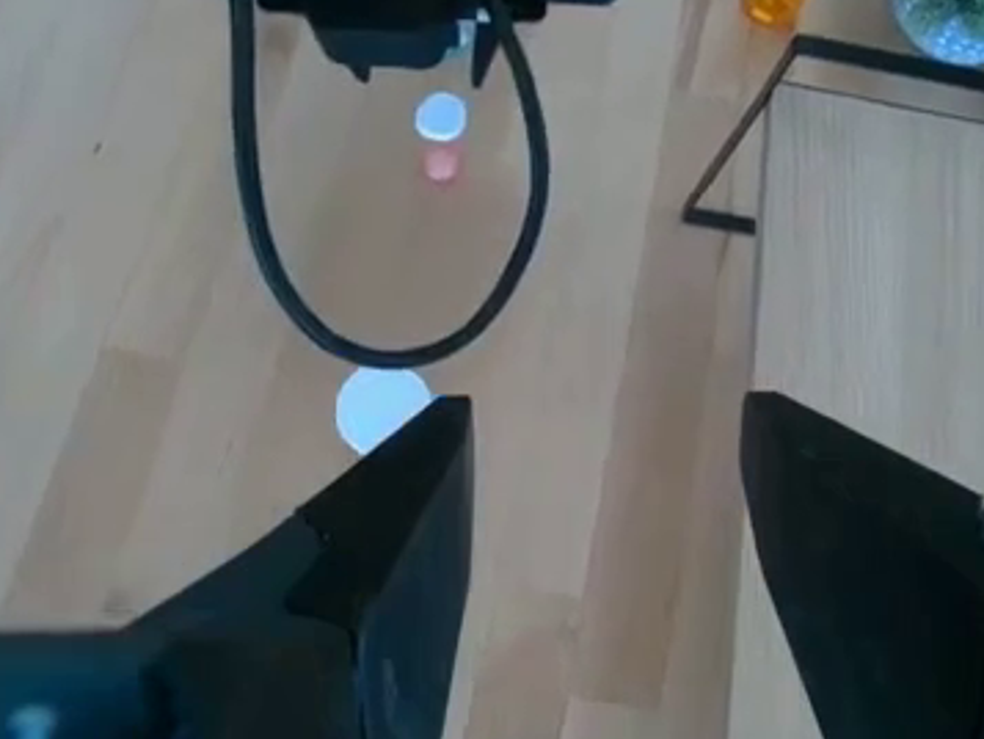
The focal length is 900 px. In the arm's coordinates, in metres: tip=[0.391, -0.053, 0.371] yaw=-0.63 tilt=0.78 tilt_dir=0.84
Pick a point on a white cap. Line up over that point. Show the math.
White cap: pixel (445, 128)
Going straight down, the gripper lands at: (473, 628)
Error right in the picture ~ -0.026 m
Error up in the picture ~ 0.248 m
Picture right, in the arm's axes = (cos(yaw), sin(yaw)) = (cos(-0.63), sin(-0.63)) = (0.808, -0.589)
Picture up, in the arm's axes = (-sin(yaw), cos(yaw)) = (0.589, 0.808)
Move = error right * picture right + error up * picture up = -0.026 * (0.808, -0.589) + 0.248 * (0.589, 0.808) = (0.125, 0.216) m
New position = tip + move = (0.391, -0.053) + (0.125, 0.216) = (0.516, 0.163) m
Length of the move = sqrt(0.125**2 + 0.216**2) = 0.250 m
Lined up before moving (within 0.02 m)? 0.250 >= 0.02, so no
